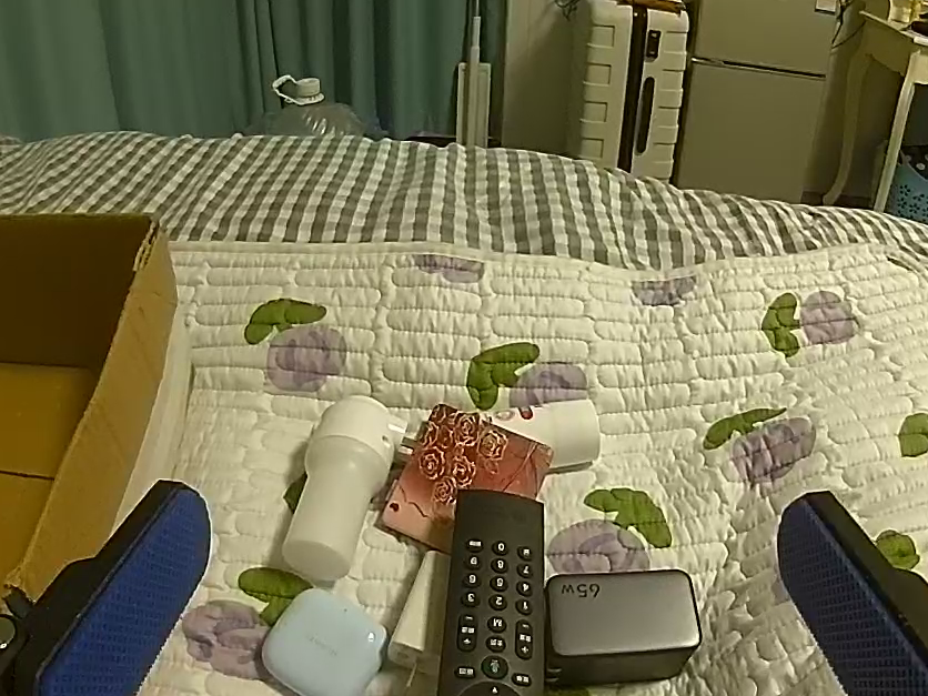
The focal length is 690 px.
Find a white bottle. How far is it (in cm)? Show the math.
Position in the image: (338, 485)
Edge pixels: (304, 476), (374, 503)
Size in pixels = sqrt((374 - 304)^2 + (503 - 476)^2) = 75 px
Real size ≈ 3.5 cm
Distance from the camera = focal length * real size / size in pixels = 690 * 3.5 / 75 = 32.2 cm
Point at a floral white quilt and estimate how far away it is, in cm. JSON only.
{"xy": [776, 435], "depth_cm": 33.9}
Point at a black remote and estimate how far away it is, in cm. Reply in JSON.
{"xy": [493, 646], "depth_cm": 23.8}
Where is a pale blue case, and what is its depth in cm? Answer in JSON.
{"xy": [323, 648], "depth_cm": 25.1}
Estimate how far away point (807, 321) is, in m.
0.409
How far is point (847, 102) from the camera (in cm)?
187.6
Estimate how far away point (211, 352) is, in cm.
38.5
